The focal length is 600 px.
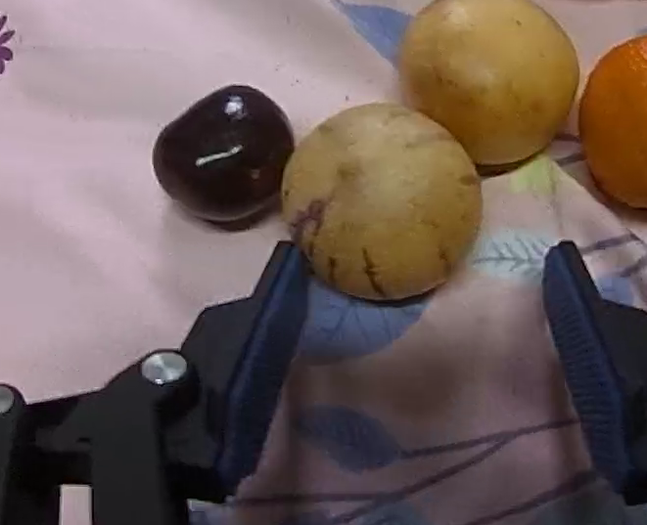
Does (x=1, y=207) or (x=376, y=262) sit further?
(x=1, y=207)

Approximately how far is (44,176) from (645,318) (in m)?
0.147

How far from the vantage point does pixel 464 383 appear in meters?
0.128

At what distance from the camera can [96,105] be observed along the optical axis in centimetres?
15.9

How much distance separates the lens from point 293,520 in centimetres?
12.0

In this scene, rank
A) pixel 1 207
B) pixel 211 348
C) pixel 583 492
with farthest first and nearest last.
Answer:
1. pixel 1 207
2. pixel 583 492
3. pixel 211 348

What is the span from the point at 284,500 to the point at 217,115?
3.34 inches

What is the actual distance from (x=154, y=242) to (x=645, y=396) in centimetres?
11.2

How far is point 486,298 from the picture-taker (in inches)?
5.28

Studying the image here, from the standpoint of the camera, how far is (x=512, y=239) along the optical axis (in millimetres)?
138

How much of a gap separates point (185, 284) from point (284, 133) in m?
0.042

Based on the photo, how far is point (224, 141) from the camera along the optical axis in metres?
0.129

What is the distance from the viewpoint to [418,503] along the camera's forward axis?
120 mm

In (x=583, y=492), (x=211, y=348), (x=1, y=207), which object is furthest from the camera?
(x=1, y=207)

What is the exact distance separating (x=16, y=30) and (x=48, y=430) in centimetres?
14.3

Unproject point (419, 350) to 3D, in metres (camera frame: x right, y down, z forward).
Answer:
(0.020, 0.020, 0.131)

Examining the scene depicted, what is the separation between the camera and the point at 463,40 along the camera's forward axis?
124 millimetres

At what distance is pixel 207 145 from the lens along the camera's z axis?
0.422 feet

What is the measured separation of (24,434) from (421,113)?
0.107 m

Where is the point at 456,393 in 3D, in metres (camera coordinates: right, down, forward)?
(0.028, 0.029, 0.127)

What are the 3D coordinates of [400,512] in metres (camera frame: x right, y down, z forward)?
(0.014, 0.054, 0.119)

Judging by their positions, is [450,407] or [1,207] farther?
[1,207]

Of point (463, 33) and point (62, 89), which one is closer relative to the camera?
point (463, 33)
